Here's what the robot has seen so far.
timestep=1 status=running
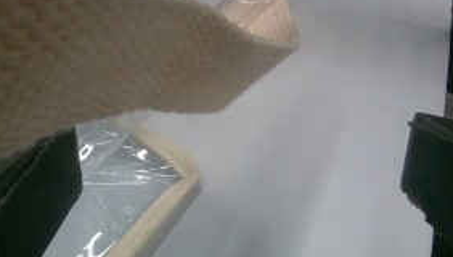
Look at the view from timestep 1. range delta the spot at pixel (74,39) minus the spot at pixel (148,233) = -10.8 cm
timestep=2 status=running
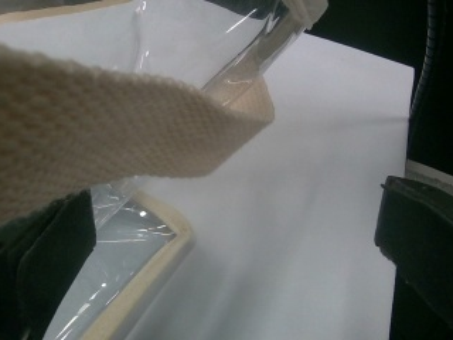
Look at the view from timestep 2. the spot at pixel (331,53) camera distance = 52.6 cm
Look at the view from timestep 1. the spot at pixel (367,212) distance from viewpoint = 19.8 cm
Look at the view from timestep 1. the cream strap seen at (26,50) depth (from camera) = 3.7 cm
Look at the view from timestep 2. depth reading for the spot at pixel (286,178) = 25.4 cm
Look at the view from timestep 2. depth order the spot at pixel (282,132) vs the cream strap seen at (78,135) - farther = the spot at pixel (282,132)
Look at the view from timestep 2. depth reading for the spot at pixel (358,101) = 39.8 cm
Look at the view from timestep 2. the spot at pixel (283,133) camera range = 30.3 cm
